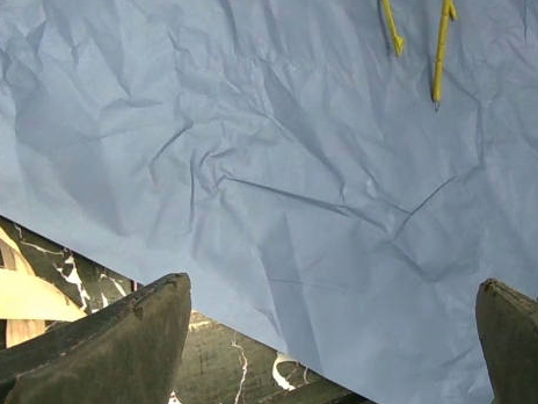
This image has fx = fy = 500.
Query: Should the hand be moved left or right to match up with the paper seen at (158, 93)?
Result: left
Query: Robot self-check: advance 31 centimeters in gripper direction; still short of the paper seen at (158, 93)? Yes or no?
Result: no
